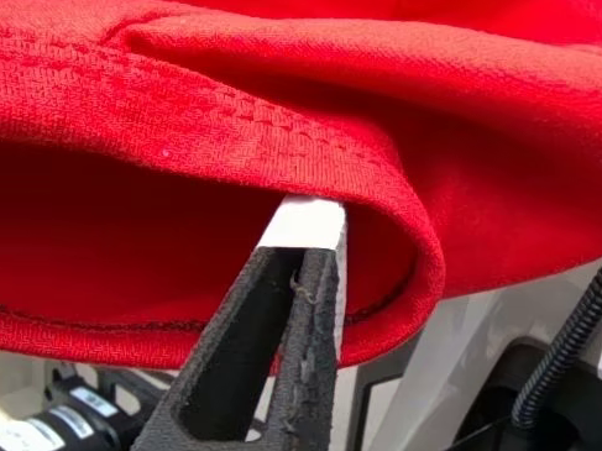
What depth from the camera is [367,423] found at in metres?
0.743

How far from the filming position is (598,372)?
1.821 ft

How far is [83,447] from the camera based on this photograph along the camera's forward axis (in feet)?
1.886

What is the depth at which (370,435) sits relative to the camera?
74.2 cm

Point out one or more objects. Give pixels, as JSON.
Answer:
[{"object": "folded hem", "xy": [349, 152]}]

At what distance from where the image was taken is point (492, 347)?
24.48 inches
